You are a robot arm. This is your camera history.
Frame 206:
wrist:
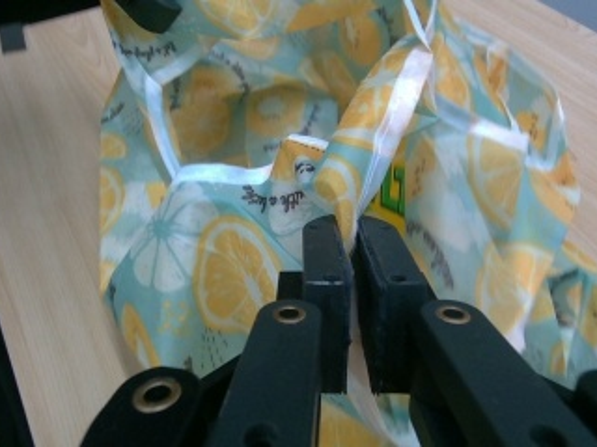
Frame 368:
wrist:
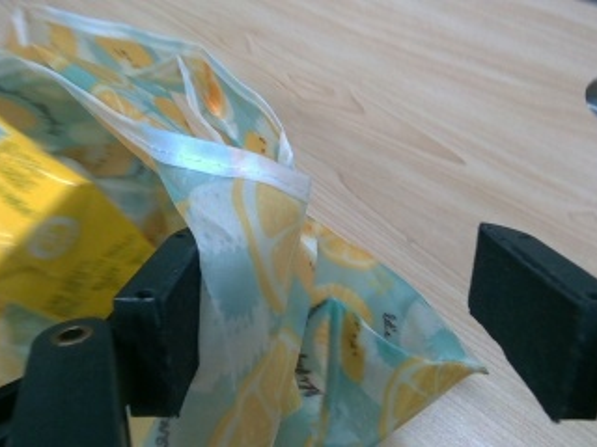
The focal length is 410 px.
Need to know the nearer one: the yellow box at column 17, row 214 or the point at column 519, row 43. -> Between the yellow box at column 17, row 214 and the point at column 519, row 43, the one closer to the camera is the yellow box at column 17, row 214.
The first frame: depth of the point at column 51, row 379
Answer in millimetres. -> The distance from the camera to the point at column 51, row 379 comes out to 224 millimetres.
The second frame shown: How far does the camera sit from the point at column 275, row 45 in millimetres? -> Along the camera's viewing axis, the point at column 275, row 45 is 295 millimetres out.
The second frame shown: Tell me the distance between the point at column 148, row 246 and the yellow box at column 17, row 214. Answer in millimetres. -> In the real scene, the point at column 148, row 246 and the yellow box at column 17, row 214 are separated by 50 millimetres, point to point.
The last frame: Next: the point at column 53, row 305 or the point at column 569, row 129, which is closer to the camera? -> For the point at column 53, row 305 versus the point at column 569, row 129, closer to the camera is the point at column 53, row 305.
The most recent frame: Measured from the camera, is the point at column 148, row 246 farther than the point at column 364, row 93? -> no
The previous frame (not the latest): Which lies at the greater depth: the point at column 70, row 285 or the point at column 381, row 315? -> Ranking the point at column 70, row 285 and the point at column 381, row 315 by depth, the farther comes out as the point at column 70, row 285.
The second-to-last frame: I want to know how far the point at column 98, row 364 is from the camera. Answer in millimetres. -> Seen from the camera, the point at column 98, row 364 lies at a depth of 228 millimetres.
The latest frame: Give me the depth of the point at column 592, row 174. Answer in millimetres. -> Looking through the camera, the point at column 592, row 174 is about 227 millimetres away.
